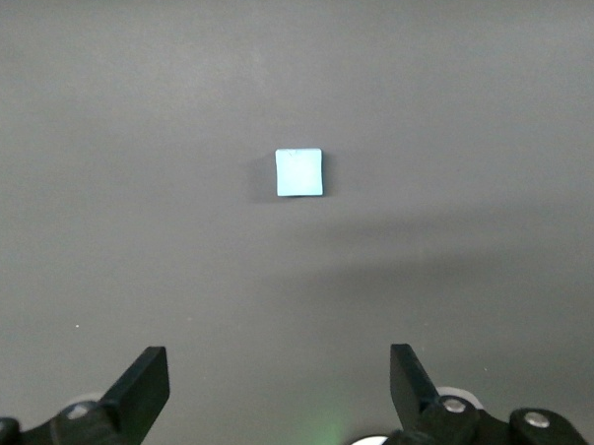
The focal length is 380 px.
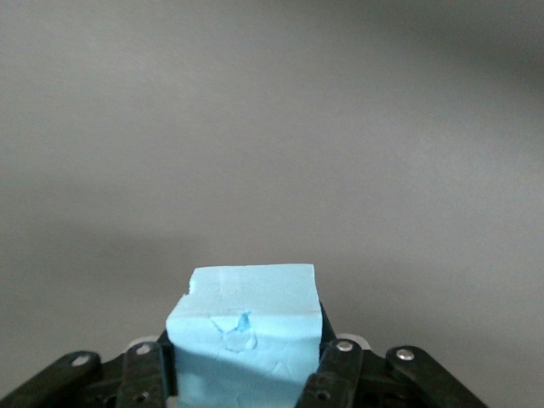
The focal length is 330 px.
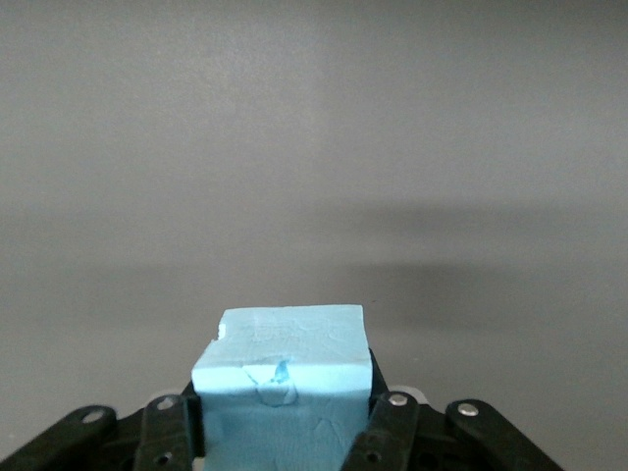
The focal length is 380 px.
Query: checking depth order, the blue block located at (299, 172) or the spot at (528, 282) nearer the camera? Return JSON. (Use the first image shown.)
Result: {"answer": "blue block located at (299, 172)"}
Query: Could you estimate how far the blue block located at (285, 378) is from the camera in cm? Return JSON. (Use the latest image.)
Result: {"answer_cm": 11.8}
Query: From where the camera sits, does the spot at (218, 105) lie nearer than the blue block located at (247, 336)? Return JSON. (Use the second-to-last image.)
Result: {"answer": false}
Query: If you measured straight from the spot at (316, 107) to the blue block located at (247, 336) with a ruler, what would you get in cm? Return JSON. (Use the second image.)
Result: {"answer_cm": 26.6}
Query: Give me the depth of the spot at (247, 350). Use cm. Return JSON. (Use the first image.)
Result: {"answer_cm": 63.1}
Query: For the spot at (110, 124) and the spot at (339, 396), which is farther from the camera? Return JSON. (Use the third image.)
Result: {"answer": "spot at (110, 124)"}
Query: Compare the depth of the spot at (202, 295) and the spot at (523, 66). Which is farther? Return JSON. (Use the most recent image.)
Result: {"answer": "spot at (202, 295)"}
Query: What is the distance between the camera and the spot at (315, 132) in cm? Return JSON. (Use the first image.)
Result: {"answer_cm": 54.9}
